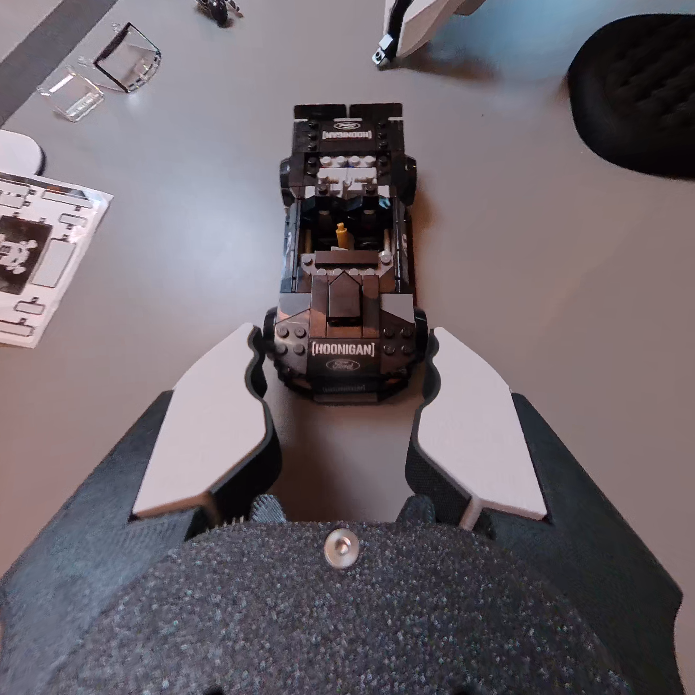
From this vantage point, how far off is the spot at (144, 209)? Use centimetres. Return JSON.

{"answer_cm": 19.1}

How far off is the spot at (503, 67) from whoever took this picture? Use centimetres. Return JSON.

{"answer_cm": 21.9}

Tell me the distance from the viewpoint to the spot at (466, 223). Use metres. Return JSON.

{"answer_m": 0.182}

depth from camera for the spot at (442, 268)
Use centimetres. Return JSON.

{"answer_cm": 17.4}

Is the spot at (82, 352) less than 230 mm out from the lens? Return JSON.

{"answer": true}

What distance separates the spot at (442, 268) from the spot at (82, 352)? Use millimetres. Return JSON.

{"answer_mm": 212}

